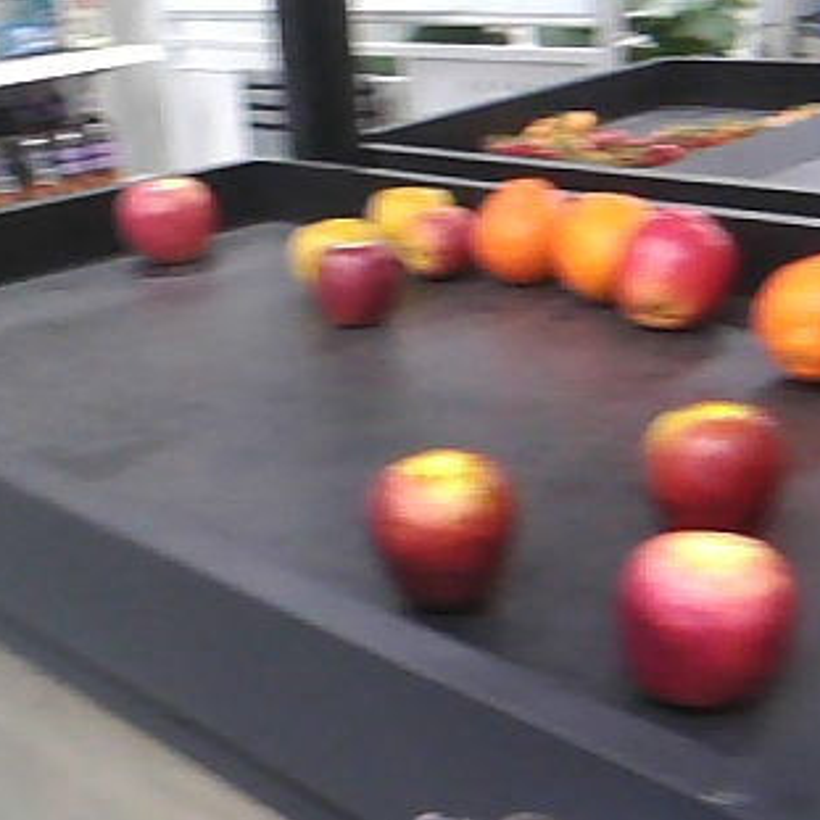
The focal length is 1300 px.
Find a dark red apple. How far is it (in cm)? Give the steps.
Pixel: (681, 254)
Opposite edges: (659, 328), (698, 210)
Span in the image = sqrt((698 - 659)^2 + (328 - 210)^2) = 124 px
Real span: about 10.0 cm
Depth = focal length * real span / span in the image = 1300 * 10.0 / 124 = 104.8 cm
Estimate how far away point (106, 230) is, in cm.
147.1
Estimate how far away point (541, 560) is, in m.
0.745
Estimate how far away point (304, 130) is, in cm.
157.5
